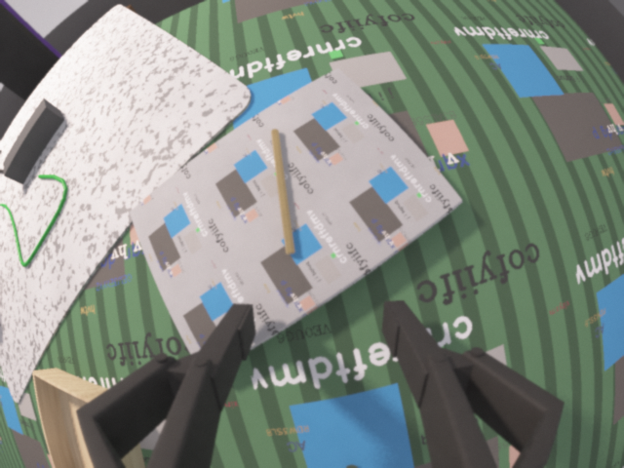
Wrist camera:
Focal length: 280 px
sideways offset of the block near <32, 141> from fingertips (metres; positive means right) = -0.339
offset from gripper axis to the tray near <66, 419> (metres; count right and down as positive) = [-0.232, 0.132]
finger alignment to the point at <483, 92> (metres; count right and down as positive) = [0.126, -0.140]
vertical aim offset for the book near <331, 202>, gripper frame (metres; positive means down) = -0.054
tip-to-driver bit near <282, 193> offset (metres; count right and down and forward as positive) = [-0.020, -0.059, 0.028]
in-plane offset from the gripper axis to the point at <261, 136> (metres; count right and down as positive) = [-0.035, -0.094]
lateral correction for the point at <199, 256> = left
